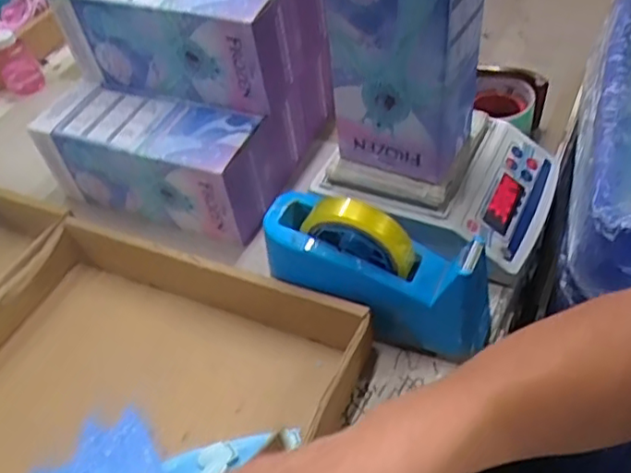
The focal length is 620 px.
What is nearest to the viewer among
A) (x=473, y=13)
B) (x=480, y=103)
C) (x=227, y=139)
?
(x=473, y=13)

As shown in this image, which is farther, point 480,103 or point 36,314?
point 480,103

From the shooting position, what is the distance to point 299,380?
1.723ft

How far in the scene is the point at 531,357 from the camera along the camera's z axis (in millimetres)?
337

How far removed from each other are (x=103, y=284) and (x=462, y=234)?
0.35 metres

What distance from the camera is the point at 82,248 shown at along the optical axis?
0.65 meters

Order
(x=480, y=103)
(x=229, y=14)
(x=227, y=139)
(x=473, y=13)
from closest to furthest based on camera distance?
(x=473, y=13)
(x=229, y=14)
(x=227, y=139)
(x=480, y=103)

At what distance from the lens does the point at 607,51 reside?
66.9 centimetres

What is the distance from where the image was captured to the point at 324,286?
0.54m

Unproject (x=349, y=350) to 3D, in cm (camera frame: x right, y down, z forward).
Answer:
(2.8, 9.3, 51.0)

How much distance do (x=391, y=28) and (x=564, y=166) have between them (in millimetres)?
311

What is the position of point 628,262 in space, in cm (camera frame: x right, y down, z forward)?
(24.9, 2.1, 49.7)

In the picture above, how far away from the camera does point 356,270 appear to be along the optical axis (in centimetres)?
52.2

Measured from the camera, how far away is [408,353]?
55.6 centimetres

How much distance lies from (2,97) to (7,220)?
31.7cm

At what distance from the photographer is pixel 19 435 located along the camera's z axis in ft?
1.87

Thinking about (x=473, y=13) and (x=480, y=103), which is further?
(x=480, y=103)

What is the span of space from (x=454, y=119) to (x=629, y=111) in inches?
6.63

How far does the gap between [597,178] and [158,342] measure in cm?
41.9

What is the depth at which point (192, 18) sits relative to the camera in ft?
1.94

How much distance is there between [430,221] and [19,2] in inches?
32.42

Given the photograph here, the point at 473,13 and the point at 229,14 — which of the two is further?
the point at 229,14

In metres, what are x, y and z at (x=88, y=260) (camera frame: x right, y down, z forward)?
(-0.240, 0.025, 0.661)
